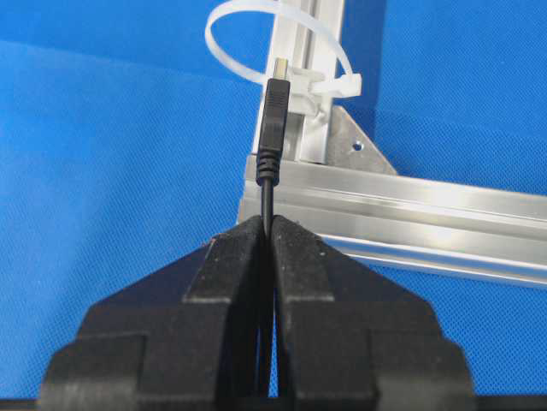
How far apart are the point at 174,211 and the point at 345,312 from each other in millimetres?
168

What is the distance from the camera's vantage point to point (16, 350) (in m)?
0.215

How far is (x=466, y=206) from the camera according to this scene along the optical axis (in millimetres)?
213

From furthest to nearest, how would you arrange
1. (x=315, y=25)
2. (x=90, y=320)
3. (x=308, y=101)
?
(x=308, y=101) > (x=315, y=25) > (x=90, y=320)

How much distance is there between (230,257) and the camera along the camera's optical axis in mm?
111

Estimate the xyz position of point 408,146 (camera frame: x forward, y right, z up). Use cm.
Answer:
(25.1, 6.3, 3.0)

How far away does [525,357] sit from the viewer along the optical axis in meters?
0.217

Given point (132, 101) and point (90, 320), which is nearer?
point (90, 320)

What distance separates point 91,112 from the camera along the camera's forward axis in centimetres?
25.3

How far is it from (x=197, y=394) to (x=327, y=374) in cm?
1.6

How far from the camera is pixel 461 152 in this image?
250 mm

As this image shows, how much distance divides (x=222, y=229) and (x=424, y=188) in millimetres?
84

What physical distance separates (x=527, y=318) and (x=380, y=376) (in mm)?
182

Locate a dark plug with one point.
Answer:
[273, 120]

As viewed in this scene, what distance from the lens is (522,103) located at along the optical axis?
25.9cm

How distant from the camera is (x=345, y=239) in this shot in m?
0.206

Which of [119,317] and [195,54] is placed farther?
[195,54]

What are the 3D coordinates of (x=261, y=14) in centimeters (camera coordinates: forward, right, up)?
(27.6, -0.4, 9.8)

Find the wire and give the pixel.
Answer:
[269, 195]
